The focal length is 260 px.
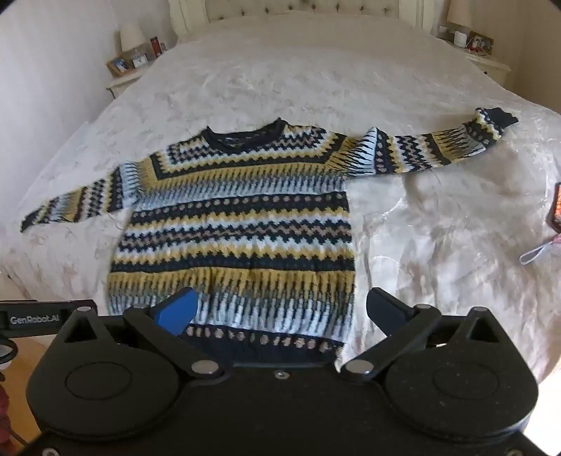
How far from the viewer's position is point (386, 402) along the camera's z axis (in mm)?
44

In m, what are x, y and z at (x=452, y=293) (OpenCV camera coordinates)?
(0.208, 0.075, 0.267)

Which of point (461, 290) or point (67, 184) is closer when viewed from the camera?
point (461, 290)

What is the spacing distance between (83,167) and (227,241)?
1.822 ft

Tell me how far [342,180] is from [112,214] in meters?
0.430

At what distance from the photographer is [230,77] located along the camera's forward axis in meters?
0.741

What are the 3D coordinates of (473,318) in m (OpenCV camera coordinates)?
(0.067, 0.030, 0.070)

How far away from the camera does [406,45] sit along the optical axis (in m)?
0.816

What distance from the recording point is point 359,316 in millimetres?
272

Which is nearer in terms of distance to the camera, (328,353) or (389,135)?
(328,353)

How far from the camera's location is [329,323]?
0.874 ft

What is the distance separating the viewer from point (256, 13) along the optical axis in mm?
1201

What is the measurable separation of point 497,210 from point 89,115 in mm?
1931

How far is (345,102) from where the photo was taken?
1.787 feet

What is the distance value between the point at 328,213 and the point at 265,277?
0.409 feet

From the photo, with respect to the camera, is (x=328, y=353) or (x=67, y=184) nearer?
(x=328, y=353)

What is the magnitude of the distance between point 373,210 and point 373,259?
3.20 inches

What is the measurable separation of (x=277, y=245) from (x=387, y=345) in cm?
26.9

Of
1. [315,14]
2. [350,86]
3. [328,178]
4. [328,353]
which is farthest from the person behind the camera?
[315,14]

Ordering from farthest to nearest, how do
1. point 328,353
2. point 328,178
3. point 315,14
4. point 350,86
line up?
point 315,14
point 350,86
point 328,178
point 328,353

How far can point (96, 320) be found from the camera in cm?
7.0

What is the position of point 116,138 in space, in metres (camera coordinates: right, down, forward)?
(-0.489, -0.275, 0.604)

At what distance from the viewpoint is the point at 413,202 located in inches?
14.07
